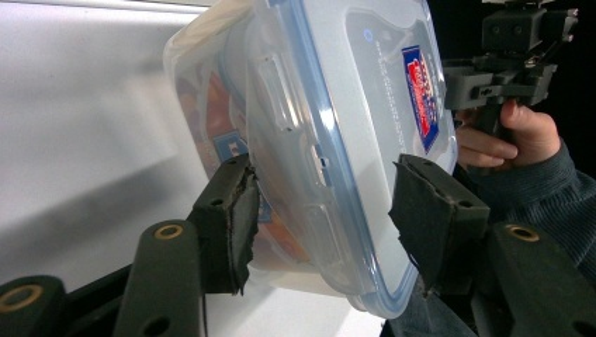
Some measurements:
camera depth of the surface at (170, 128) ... 13.5 cm
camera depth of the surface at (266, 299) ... 14.6 cm
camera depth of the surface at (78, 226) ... 9.9 cm
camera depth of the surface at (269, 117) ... 8.4 cm
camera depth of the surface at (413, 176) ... 8.7 cm
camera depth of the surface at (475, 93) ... 22.0 cm
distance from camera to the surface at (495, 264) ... 6.3 cm
